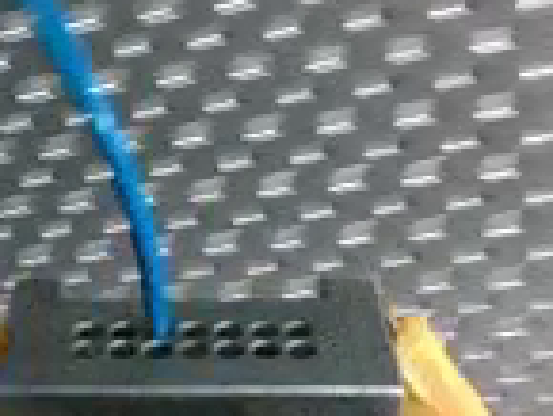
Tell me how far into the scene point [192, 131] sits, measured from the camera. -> 0.312 meters, roughly.
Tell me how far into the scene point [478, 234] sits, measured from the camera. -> 0.324 meters, roughly.
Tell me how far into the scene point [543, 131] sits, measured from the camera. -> 0.300 meters, roughly.
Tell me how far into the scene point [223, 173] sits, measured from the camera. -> 0.321 meters, roughly.
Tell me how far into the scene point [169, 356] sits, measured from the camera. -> 0.116 meters, roughly.
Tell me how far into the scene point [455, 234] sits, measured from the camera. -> 0.325 meters, roughly.
